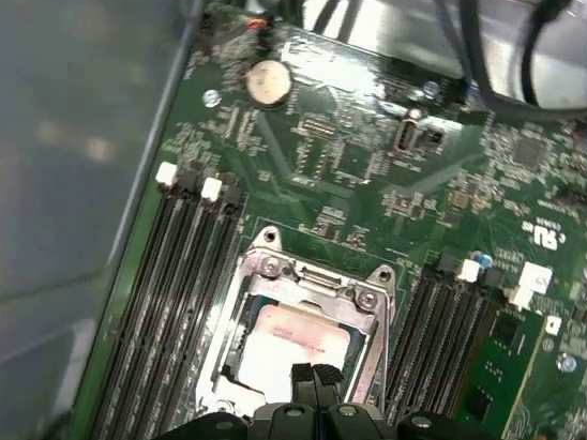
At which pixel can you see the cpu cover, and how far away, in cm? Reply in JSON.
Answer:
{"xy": [312, 281], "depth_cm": 19.2}

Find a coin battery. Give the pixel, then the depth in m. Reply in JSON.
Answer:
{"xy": [266, 82], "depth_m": 0.191}

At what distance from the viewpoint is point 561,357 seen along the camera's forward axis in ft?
0.64

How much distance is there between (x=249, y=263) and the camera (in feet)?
0.64

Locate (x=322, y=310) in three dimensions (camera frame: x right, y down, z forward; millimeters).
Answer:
(13, 41, 190)

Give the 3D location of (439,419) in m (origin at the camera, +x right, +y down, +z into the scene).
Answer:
(0.038, 0.051, 0.109)

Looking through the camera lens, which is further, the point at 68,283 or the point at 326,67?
the point at 326,67

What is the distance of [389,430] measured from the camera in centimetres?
10.5

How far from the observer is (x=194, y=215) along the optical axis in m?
0.19

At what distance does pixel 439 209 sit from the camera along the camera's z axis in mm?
196

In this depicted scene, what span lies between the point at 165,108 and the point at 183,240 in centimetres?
6.1

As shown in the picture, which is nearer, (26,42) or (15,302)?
(26,42)

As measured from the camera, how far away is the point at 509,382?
0.17 m

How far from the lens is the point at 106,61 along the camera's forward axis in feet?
0.45

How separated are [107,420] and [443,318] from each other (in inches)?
6.45

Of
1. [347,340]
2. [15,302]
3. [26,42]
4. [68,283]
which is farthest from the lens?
[347,340]

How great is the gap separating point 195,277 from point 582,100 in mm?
206

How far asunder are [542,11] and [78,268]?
241 mm

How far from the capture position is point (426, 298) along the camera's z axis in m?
0.19
